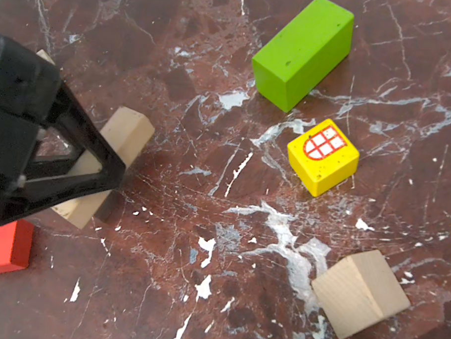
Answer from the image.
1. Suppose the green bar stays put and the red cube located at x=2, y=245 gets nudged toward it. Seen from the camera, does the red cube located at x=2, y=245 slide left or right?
right
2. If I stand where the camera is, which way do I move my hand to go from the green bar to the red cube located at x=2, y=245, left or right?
left
